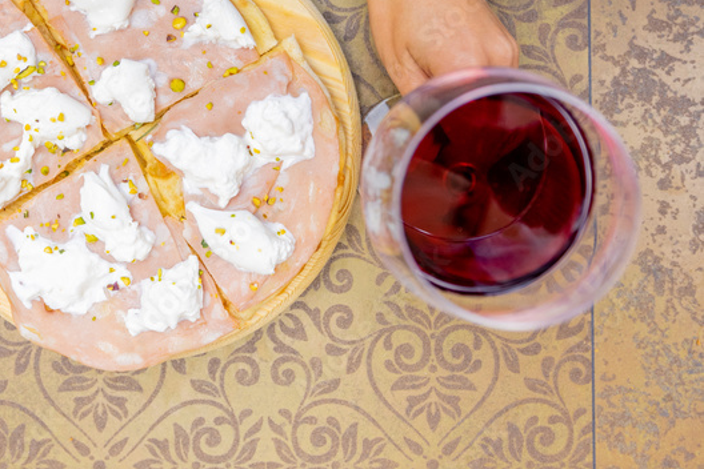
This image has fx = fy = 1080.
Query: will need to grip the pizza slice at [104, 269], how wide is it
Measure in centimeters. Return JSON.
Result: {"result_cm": 12.8}
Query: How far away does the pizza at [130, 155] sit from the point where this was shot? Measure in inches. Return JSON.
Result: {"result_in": 24.3}
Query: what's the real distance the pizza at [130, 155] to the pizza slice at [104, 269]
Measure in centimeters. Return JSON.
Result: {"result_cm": 6.7}
